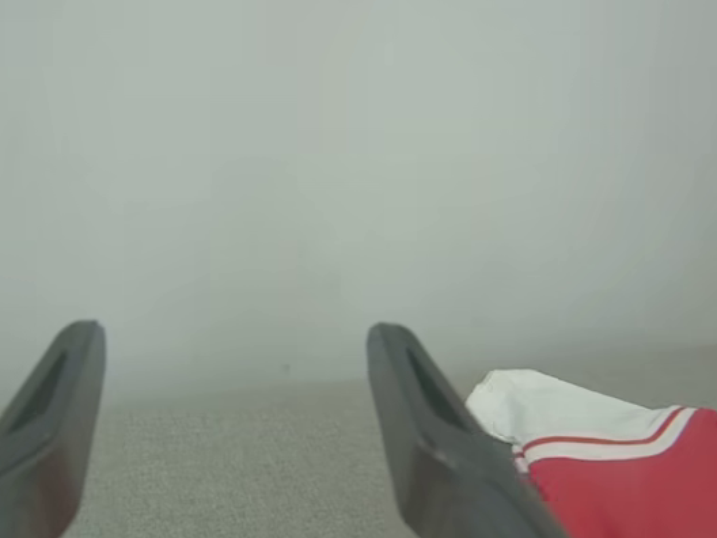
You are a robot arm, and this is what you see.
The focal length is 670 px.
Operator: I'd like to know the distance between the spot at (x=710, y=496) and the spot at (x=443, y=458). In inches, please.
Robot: 14.2in
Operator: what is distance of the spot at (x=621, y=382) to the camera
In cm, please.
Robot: 53.0cm
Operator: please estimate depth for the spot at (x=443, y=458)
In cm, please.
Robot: 8.3cm
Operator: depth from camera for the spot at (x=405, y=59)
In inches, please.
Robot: 22.5in
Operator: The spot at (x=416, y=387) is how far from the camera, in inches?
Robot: 3.8in
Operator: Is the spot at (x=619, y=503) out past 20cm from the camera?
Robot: yes
